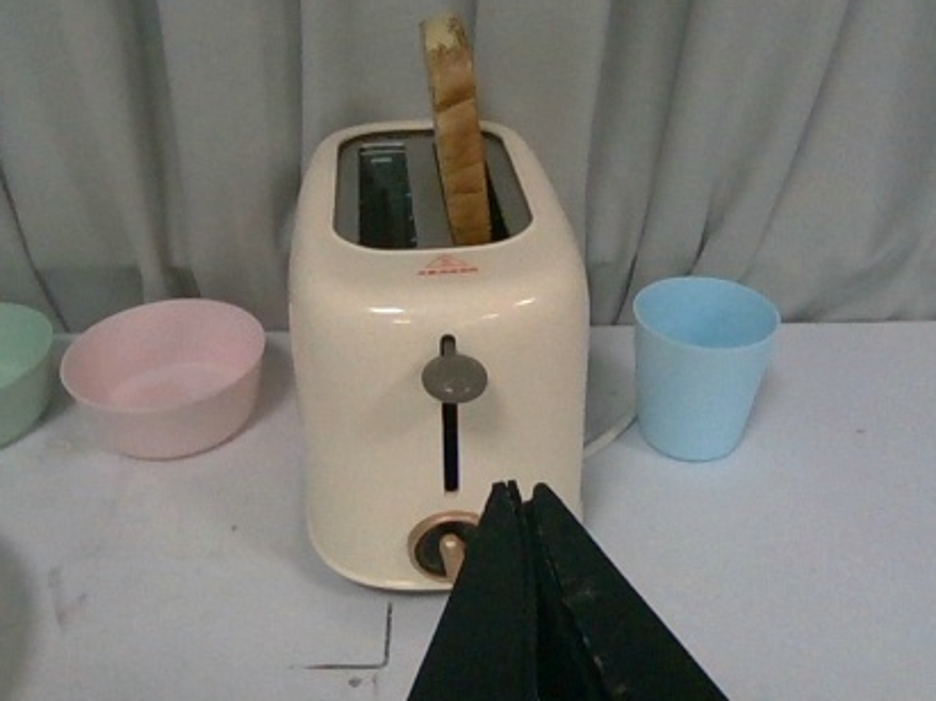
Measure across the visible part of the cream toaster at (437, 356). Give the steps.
Physical span: about 12.0 cm
Opposite edges: (294, 356), (586, 356)
Span in the image = 586 - 294 = 292 px
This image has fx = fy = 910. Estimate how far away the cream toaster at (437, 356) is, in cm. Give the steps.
Distance = focal length * physical span / span in the image = 910 * 12.0 / 292 = 37.4 cm
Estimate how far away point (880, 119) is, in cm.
52.5
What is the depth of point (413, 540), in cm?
38.6
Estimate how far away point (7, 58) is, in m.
0.514
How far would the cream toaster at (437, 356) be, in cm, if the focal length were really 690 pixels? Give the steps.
Distance = focal length * physical span / span in the image = 690 * 12.0 / 292 = 28.4 cm
